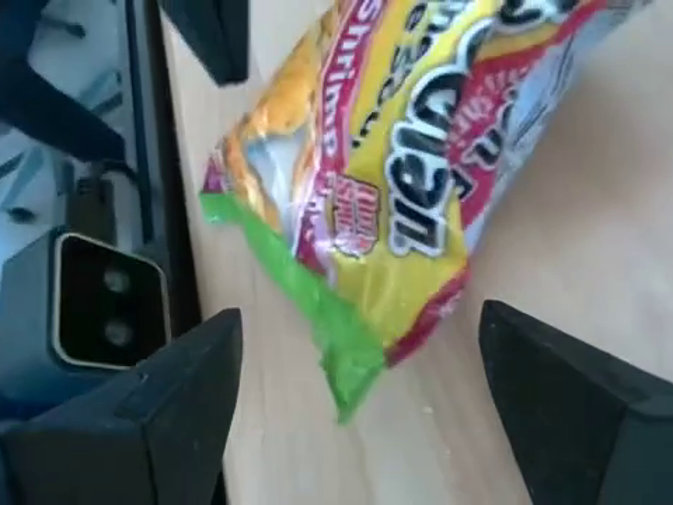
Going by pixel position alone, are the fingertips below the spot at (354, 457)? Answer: No.
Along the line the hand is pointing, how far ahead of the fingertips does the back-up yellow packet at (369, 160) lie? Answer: About 0.6 centimetres.
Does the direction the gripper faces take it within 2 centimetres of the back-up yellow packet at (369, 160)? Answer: No
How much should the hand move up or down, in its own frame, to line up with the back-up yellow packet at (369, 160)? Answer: 3.9 centimetres up.
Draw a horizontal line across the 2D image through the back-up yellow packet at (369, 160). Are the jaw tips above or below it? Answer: Below.
